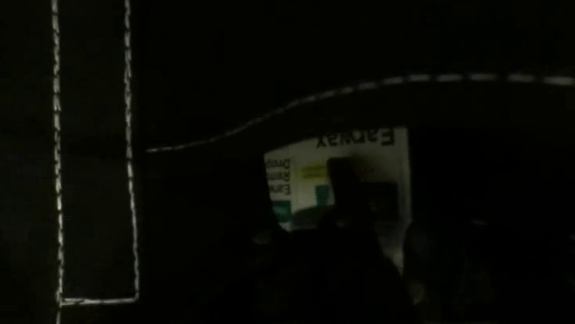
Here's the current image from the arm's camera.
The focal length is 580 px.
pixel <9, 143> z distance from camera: 201 mm
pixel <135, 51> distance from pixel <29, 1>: 44 mm
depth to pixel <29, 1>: 205 mm
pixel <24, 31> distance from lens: 204 mm
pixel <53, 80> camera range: 205 mm
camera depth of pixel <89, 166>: 201 mm
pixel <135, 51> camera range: 203 mm
